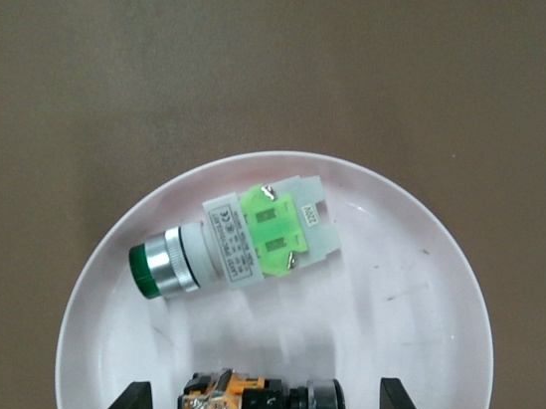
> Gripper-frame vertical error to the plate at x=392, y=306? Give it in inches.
up: 1.2
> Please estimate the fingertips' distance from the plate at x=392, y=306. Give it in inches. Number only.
2.7
